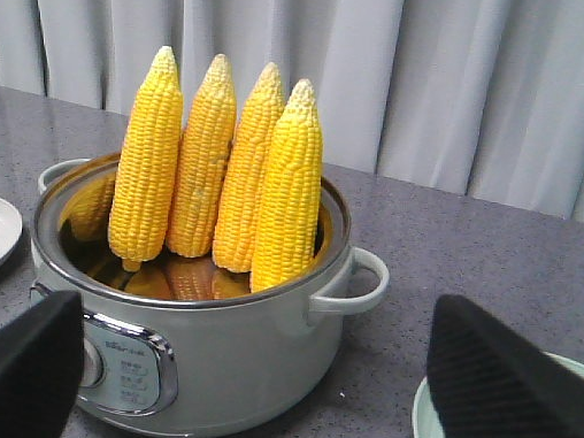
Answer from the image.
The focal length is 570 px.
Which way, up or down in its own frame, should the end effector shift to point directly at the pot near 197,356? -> It's down.
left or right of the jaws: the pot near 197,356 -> Left, judging by the image.
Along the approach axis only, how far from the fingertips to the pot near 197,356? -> 190 mm forward.
